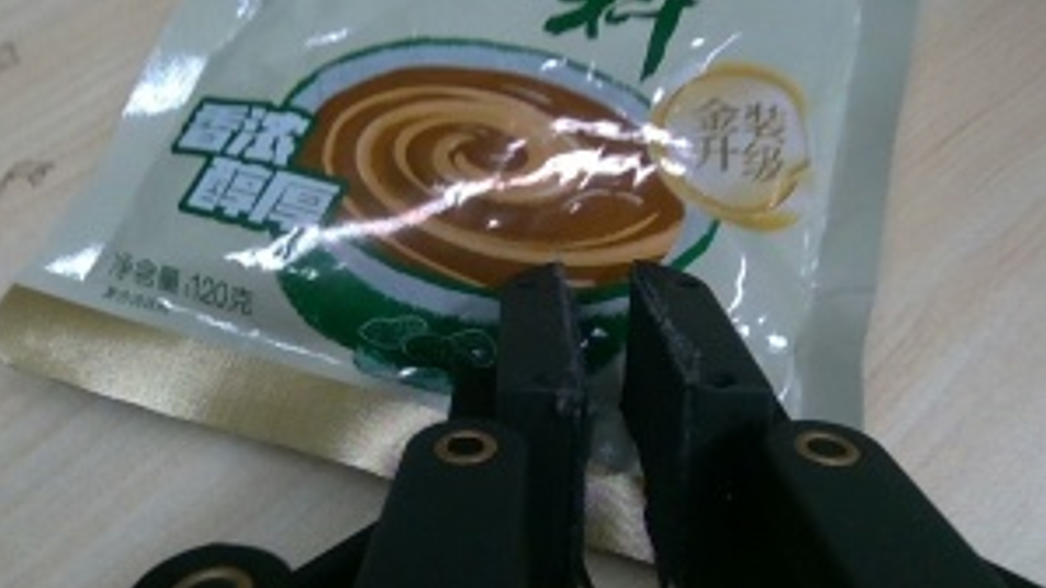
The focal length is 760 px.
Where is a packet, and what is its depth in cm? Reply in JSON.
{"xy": [512, 64], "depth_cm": 12.3}
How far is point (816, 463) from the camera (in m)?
0.067
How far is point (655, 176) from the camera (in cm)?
11.7
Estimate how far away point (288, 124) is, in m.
0.121
